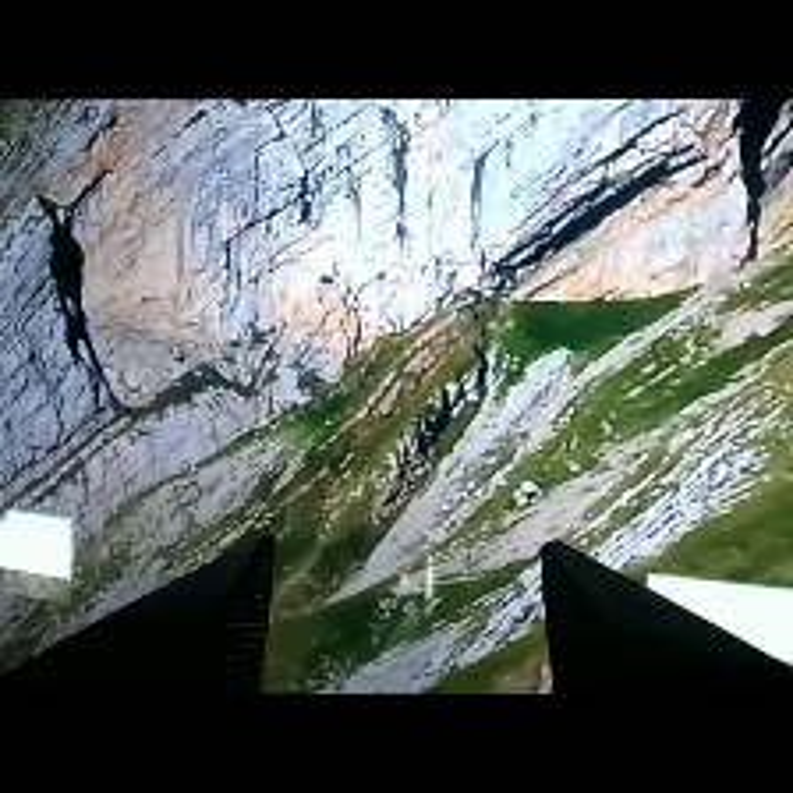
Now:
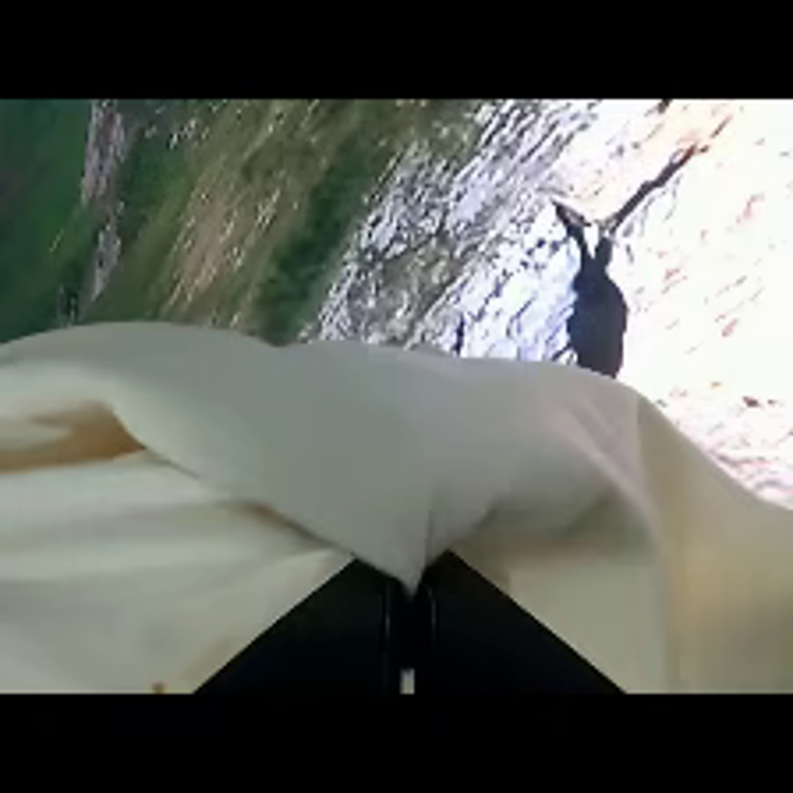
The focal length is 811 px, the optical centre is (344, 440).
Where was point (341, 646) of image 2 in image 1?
on the gripper
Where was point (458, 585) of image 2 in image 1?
on the gripper
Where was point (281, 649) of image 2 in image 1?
on the gripper
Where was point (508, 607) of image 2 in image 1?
on the gripper
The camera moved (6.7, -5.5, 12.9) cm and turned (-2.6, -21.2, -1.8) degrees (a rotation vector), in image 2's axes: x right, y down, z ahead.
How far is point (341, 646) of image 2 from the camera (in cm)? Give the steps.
Match in image 1: it moves with the camera, so can't triangulate
Depth ≈ 11.2 cm
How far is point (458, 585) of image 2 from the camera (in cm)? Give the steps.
Match in image 1: it moves with the camera, so can't triangulate
Depth ≈ 13.6 cm
